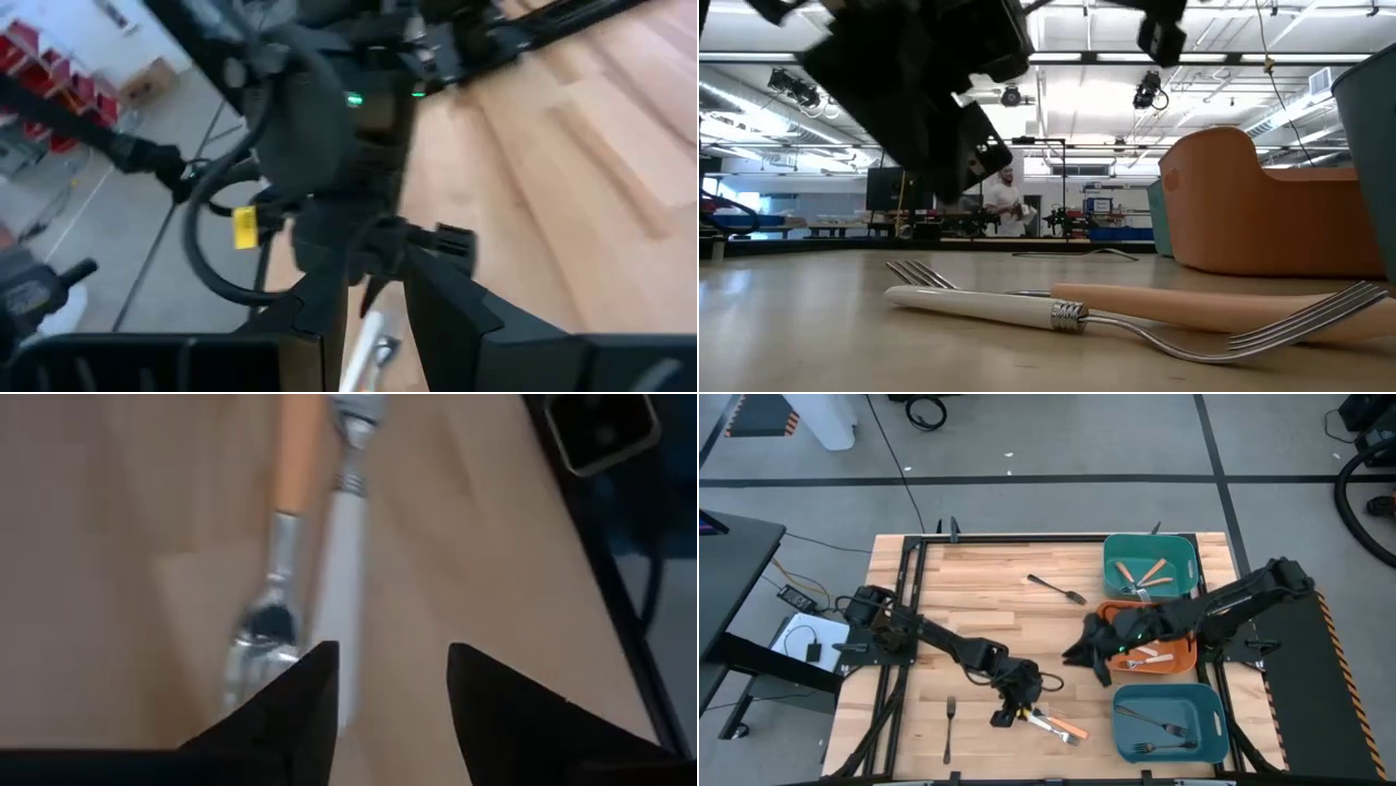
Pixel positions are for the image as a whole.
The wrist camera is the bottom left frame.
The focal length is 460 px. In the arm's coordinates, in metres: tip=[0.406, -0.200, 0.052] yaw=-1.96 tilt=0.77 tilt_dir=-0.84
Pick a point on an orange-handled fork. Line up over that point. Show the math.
Orange-handled fork: at (305, 415)
Where the gripper would land: (326, 693)
Offset right in the picture ≈ -0.015 m
Offset up in the picture ≈ 0.103 m
Picture right, in the arm's axes = (cos(yaw), sin(yaw)) = (cos(-1.96), sin(-1.96)) = (-0.379, -0.925)
Picture up, in the arm's axes = (-sin(yaw), cos(yaw)) = (0.925, -0.379)
Move = offset right * picture right + offset up * picture up = -0.015 * (-0.379, -0.925) + 0.103 * (0.925, -0.379) = (0.101, -0.025) m
Target = tip + move = (0.406, -0.200) + (0.101, -0.025) = (0.507, -0.225) m
Distance to move = sqrt(0.101^2 + (-0.025)^2) = 0.104 m
Lined up to begin with (within 0.02 m)? 0.104 >= 0.02, so no
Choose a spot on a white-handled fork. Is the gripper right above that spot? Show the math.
White-handled fork: at (340, 541)
Where the gripper would land: (326, 693)
Offset right in the picture ≈ 0.002 m
Offset up in the picture ≈ 0.055 m
Picture right, in the arm's axes = (cos(yaw), sin(yaw)) = (cos(-1.96), sin(-1.96)) = (-0.379, -0.925)
Picture up, in the arm's axes = (-sin(yaw), cos(yaw)) = (0.925, -0.379)
Move = offset right * picture right + offset up * picture up = 0.002 * (-0.379, -0.925) + 0.055 * (0.925, -0.379) = (0.050, -0.023) m
Target = tip + move = (0.406, -0.200) + (0.050, -0.023) = (0.456, -0.223) m
Distance to move = sqrt(0.050^2 + (-0.023)^2) = 0.055 m
Lined up (within 0.02 m)? 0.055 >= 0.02, so no
